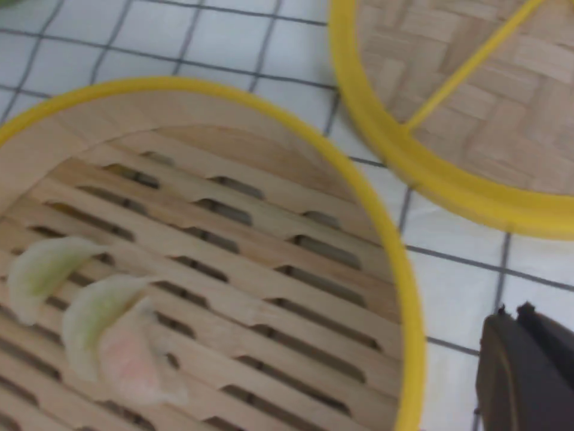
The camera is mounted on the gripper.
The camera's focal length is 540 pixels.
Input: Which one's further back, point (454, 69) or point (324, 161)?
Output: point (454, 69)
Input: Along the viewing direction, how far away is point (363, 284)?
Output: roughly 22.8 cm
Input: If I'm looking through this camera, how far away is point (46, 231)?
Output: roughly 27.4 cm
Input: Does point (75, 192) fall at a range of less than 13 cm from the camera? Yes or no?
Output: no
